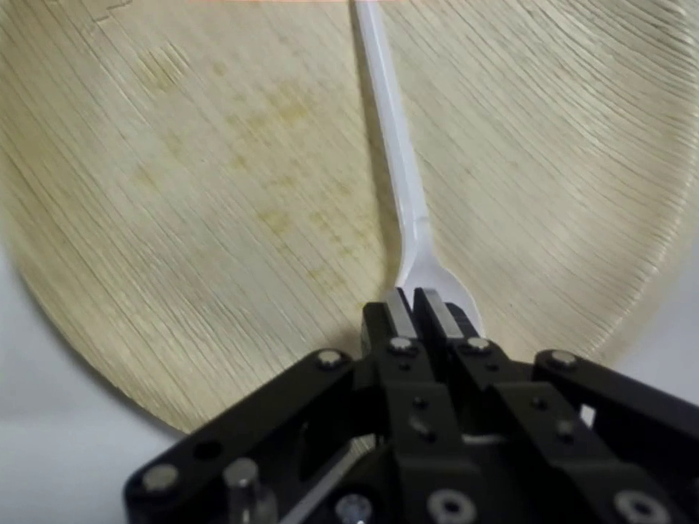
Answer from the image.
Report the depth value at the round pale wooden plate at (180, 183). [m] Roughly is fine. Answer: 0.19 m.
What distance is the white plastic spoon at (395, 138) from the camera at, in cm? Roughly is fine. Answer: 20 cm.
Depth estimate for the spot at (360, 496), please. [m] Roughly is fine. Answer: 0.09 m.
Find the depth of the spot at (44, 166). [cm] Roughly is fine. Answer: 18 cm.
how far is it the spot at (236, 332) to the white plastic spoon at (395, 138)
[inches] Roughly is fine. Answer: 4 in.
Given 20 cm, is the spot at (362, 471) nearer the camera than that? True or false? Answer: True.
